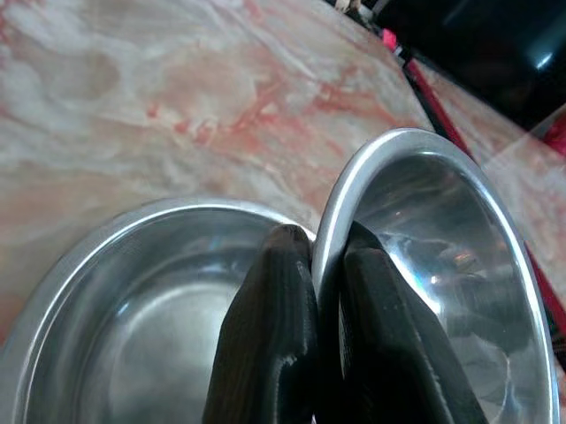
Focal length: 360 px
The distance between the camera and the spot at (179, 41) comes out to thirty-four centimetres.
The distance between the camera and the spot at (172, 344) comes out to sixteen centimetres.
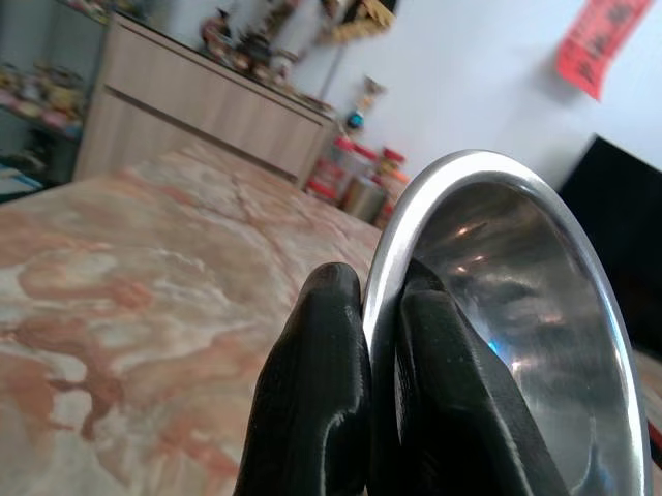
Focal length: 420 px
The distance between the camera and the spot at (107, 78) comes out to one hundred six centimetres.
The distance between the camera and the spot at (60, 437) comes out to twenty-five centimetres.
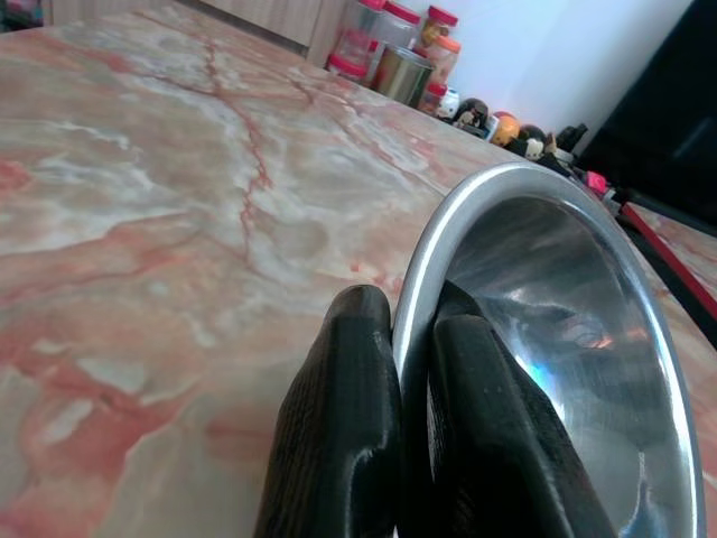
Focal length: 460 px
The distance between the camera and the spot at (587, 204) comes out to fourteen centimetres.
The distance between the camera and the spot at (394, 110) comes out to eighty-one centimetres.
